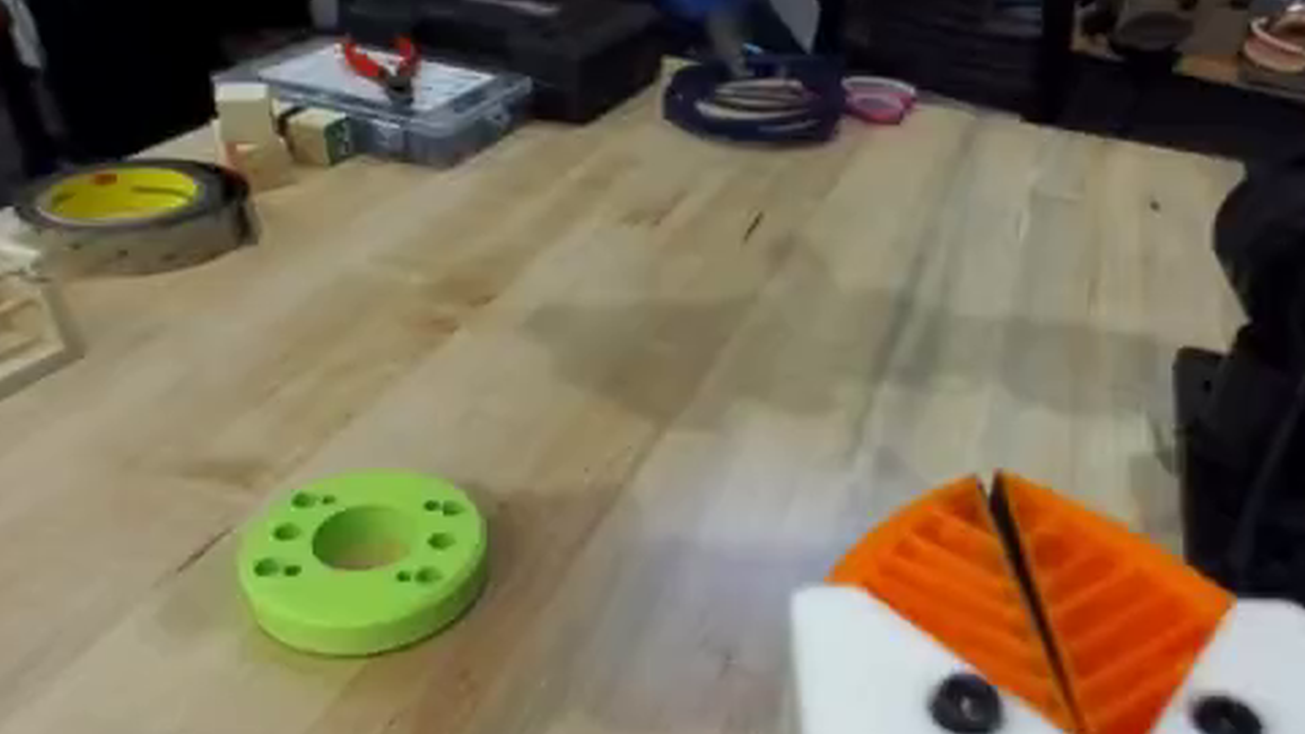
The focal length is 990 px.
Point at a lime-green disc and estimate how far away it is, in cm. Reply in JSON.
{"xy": [362, 553], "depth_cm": 39.1}
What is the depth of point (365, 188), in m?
0.67
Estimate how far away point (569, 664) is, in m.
0.36
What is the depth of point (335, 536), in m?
0.39
